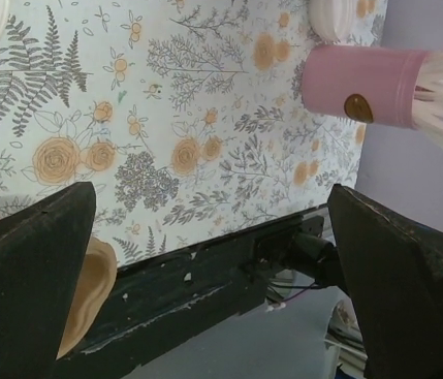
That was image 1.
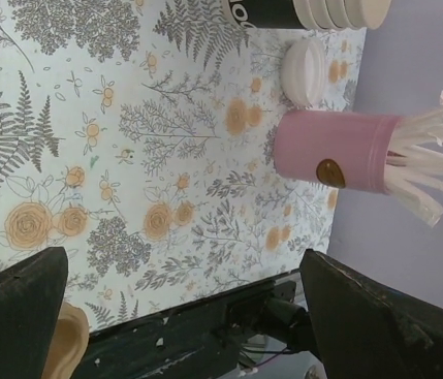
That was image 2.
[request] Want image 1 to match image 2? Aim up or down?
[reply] up
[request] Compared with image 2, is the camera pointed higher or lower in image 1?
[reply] lower
